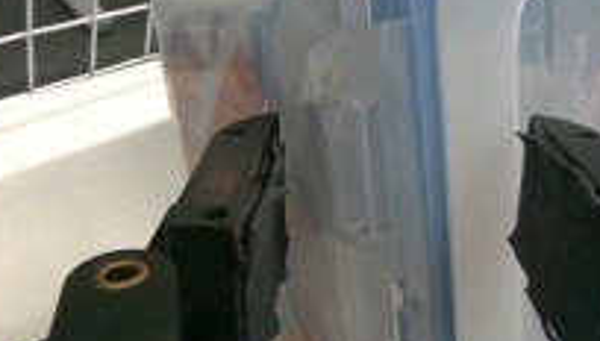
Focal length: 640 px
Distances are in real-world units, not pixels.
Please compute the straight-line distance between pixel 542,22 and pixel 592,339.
Approximately 7.7 cm.

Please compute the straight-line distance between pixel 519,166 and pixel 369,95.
Approximately 4.9 cm.

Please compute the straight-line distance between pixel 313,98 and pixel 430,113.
Approximately 2.1 cm.

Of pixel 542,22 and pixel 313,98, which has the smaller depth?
Closer: pixel 313,98

